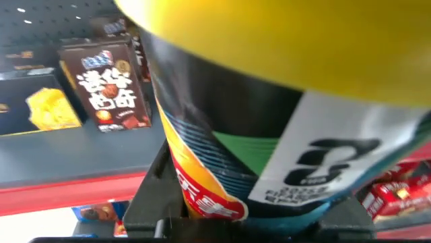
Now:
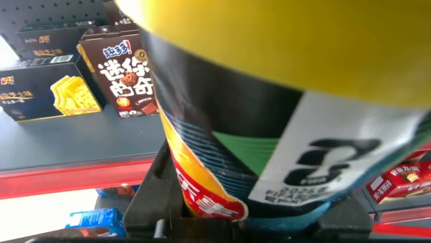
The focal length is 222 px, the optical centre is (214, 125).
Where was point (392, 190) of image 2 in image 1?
[384, 207]
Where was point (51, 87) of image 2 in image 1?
[28, 100]
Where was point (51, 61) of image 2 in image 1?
[29, 73]
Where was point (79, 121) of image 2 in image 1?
[56, 136]
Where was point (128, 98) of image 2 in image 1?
[108, 111]
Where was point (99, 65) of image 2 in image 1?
[78, 76]
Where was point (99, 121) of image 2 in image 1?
[78, 136]
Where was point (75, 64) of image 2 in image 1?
[54, 76]
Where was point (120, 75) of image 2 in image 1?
[101, 86]
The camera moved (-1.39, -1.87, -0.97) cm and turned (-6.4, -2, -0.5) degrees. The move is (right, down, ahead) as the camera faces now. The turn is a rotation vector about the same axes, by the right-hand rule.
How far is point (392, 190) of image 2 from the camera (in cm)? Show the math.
Same point in image 1: (384, 207)
Lens distortion: small
Without the rotation = (384, 207) rotated by (6.4, 2, 0.5) degrees = (390, 183)
Parallax in y = 183 - 190 = -7 px, too small to triangulate
Depth ~ 61.4 cm
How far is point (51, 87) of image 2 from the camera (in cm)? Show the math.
Same point in image 1: (28, 100)
Lens distortion: small
Without the rotation = (28, 100) rotated by (6.4, 2, 0.5) degrees = (38, 74)
Parallax in x = 38 - 51 = -13 px
Pixels from centre = 38 - 214 = -176 px
Depth = (focal length * move right - pixels from centre * move ahead) / parallax = (222 * (-1.39) - (-176) * (-0.97)) / (-13) = (-308.58 - 170.72) / (-13) = -479.3 / (-13) = 36.9 cm
